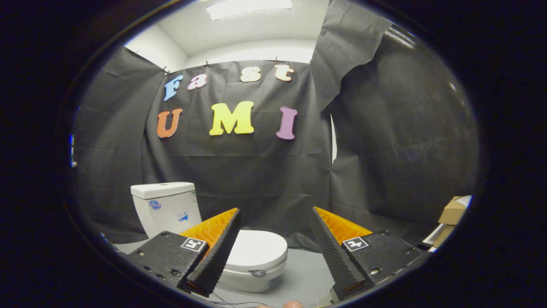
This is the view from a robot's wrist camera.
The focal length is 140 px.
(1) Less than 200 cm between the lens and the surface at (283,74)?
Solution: Yes.
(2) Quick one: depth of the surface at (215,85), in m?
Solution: 1.119
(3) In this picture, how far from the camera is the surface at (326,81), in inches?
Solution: 35.2
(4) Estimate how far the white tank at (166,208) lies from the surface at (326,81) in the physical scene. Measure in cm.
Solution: 138.0
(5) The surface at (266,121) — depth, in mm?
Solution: 1151
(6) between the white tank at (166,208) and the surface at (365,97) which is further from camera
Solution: surface at (365,97)
